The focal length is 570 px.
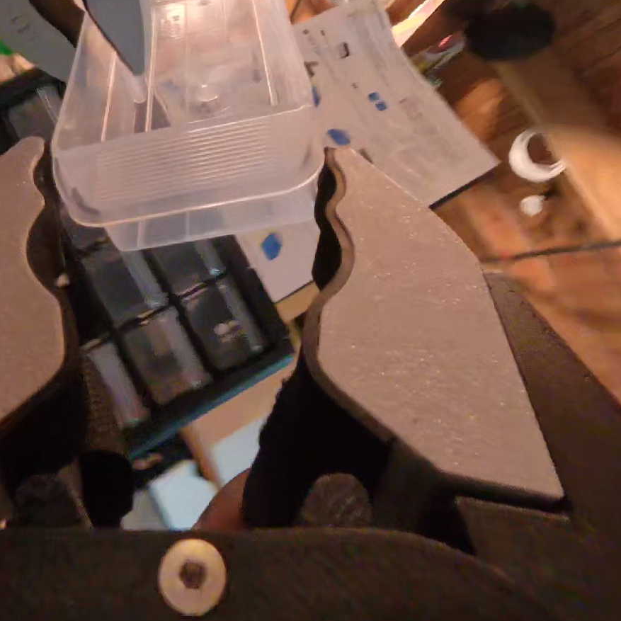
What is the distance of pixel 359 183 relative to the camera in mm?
112

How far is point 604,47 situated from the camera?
3111mm

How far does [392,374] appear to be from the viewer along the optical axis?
80 millimetres

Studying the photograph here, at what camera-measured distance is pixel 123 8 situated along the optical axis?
0.442ft

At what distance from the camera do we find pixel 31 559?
0.053 meters

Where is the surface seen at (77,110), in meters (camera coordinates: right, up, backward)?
(-0.059, 0.050, -0.129)

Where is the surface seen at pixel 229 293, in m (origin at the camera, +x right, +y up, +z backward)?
(-0.059, 0.015, -0.393)

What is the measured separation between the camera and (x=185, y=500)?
4736 millimetres

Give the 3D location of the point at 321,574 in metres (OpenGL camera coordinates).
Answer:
(0.000, -0.022, -0.058)

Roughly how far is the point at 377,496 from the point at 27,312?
0.051 meters

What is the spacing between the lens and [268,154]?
0.121 meters

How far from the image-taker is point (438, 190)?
0.708m

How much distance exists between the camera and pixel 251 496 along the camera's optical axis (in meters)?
0.233
